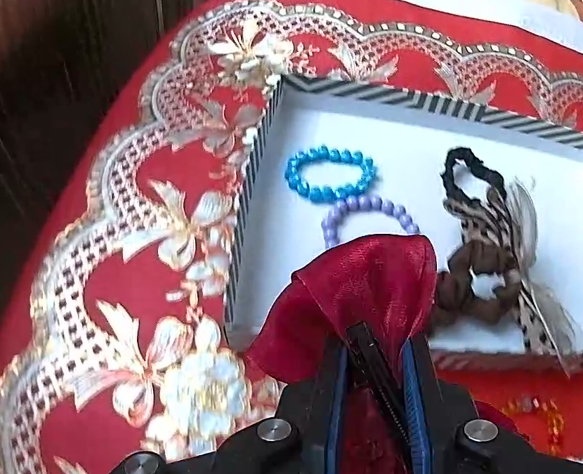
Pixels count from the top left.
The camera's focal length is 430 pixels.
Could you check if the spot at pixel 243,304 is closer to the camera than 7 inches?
No
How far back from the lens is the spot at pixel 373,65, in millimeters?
407
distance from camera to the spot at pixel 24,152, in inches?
16.1
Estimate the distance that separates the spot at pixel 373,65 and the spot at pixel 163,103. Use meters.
0.208
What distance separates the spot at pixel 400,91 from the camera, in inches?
13.6
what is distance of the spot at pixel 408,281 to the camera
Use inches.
5.1
